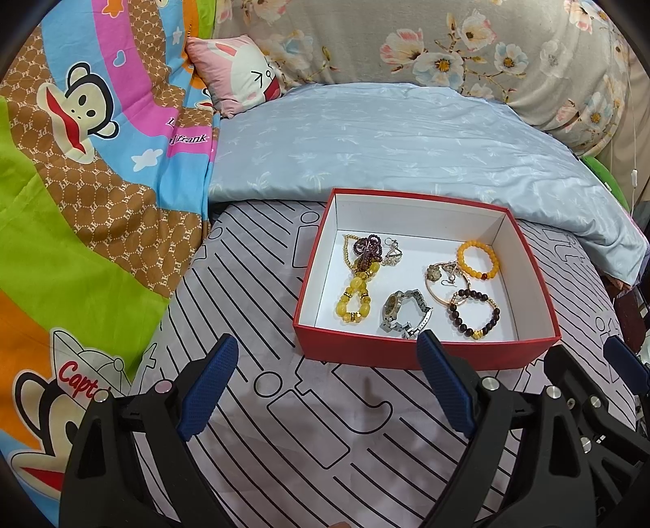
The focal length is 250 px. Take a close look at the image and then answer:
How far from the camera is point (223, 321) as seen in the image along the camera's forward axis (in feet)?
0.799

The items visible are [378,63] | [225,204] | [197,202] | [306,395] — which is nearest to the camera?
[306,395]

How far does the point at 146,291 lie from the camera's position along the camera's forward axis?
29.2cm

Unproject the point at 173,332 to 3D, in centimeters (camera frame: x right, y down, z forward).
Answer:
(-16.8, 7.6, 23.3)

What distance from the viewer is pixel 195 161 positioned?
38.6 centimetres

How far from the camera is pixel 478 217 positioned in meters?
0.267

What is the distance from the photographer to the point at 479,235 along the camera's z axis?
28.5 centimetres

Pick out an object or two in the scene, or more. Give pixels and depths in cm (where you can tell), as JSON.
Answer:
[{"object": "gold bangle", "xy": [441, 284]}, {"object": "yellow bead bracelet", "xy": [478, 260]}, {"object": "yellow-and-purple bead strand", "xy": [358, 288]}, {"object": "small pink pillow", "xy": [240, 77], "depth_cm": 62.1}, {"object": "floral cover", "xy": [447, 45]}, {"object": "folded light-blue quilt", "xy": [386, 142], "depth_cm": 44.0}]

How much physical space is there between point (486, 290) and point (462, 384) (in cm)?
22.7

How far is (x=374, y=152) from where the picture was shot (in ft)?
1.339

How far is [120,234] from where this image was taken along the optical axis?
273 millimetres

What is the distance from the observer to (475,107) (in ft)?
2.217

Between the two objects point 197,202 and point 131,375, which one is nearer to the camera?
point 131,375

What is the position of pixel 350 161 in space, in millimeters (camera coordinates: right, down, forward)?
(42, -168, 386)

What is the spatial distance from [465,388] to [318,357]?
0.509 ft

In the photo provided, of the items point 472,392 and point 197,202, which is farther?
point 197,202

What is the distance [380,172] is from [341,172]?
60 mm

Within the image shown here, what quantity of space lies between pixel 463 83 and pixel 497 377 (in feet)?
3.655
